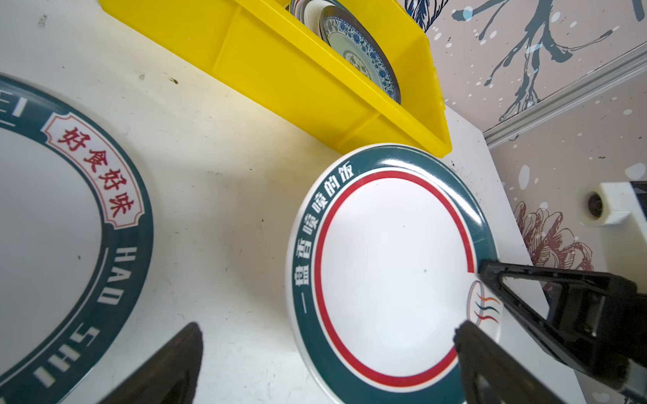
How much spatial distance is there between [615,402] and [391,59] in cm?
77.7

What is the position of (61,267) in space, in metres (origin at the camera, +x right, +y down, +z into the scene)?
(-0.143, 0.033, 0.146)

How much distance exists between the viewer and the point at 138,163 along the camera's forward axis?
0.188 meters

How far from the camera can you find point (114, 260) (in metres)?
0.156

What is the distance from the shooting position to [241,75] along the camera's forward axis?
0.242 metres

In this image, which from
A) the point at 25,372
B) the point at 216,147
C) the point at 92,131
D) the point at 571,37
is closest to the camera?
the point at 25,372

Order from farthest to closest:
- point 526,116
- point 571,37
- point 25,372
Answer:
point 526,116
point 571,37
point 25,372

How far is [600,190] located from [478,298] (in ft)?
0.407

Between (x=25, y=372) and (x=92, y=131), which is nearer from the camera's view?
(x=25, y=372)

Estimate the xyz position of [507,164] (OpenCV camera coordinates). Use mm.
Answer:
(550, -106, 758)

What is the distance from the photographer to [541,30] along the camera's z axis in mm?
515

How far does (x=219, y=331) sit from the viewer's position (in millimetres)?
184

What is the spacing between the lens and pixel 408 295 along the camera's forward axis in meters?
0.200

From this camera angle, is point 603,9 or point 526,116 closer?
point 603,9

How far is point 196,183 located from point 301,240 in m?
0.104

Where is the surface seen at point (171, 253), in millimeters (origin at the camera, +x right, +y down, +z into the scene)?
(-104, 32, 182)

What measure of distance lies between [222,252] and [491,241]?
0.221 m

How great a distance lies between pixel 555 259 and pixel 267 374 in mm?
760

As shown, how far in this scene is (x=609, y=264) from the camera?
21.0 cm

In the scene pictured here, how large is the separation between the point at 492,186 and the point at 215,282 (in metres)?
0.690

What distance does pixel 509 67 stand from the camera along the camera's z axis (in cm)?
59.1

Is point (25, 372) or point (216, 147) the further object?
point (216, 147)

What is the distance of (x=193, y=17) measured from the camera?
0.655 ft
